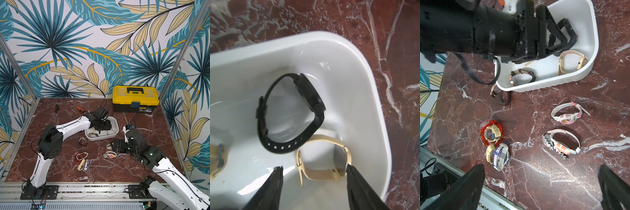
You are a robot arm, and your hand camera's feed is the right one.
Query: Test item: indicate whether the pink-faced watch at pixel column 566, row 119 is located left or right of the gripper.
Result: Right.
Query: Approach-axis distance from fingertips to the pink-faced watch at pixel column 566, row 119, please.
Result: 15.1 centimeters.
